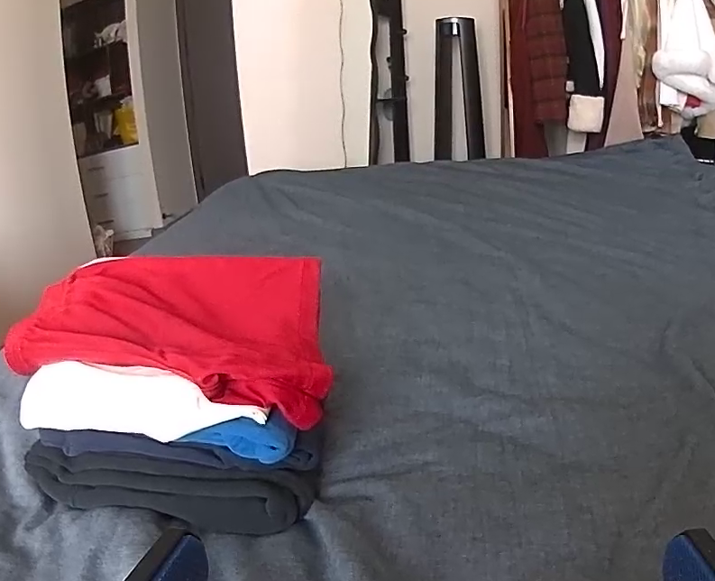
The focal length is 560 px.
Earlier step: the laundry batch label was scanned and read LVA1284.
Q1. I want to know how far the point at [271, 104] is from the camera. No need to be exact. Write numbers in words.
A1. Two thousand two hundred thirty-two millimetres

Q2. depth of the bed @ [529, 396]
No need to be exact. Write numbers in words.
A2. Five hundred nineteen millimetres

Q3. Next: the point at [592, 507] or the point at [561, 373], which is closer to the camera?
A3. The point at [592, 507]

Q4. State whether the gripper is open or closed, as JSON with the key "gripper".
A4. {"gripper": "open"}

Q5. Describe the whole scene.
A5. A stack of folded clothes, with a red item on top and white, blue and dark ones below, sits on the left side of a bed with a dark grey cover. Behind the bed are a tall black column-shaped object, clothes hanging on the right, and shelves and drawers on the left. The tips of a gripper show at the bottom edge of the photo.

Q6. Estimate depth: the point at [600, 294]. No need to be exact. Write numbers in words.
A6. Seven hundred twenty-six millimetres

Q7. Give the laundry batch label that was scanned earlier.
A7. LVA1284

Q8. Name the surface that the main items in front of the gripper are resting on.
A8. They are resting on a bed with a dark grey cover.

